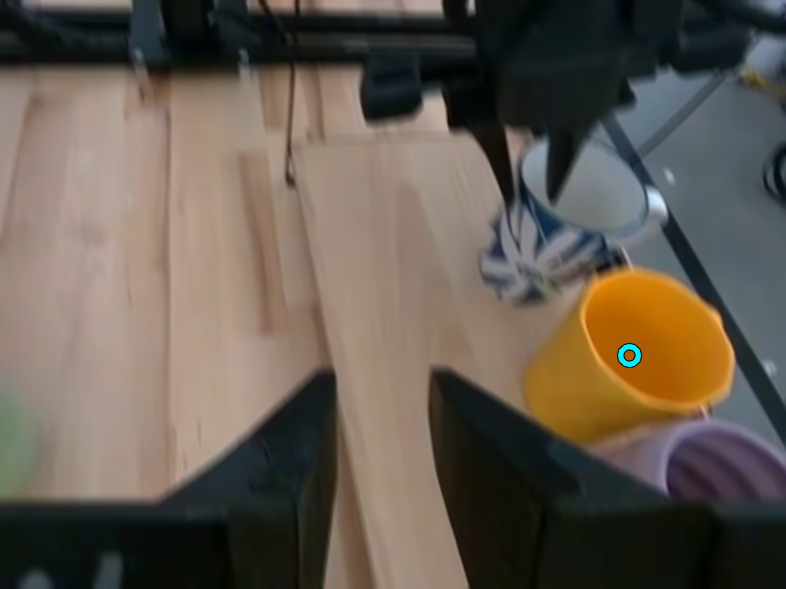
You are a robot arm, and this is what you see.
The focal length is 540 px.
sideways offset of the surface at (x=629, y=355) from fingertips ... right: 18 cm
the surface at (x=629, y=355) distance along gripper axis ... 22 cm
